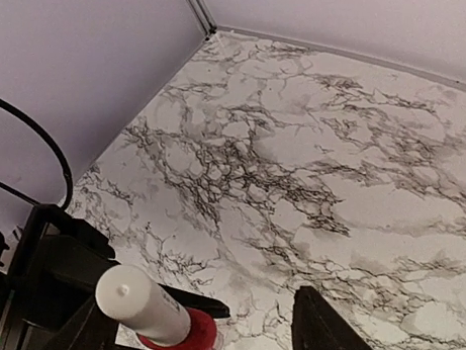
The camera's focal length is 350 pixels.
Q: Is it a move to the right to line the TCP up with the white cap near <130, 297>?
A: no
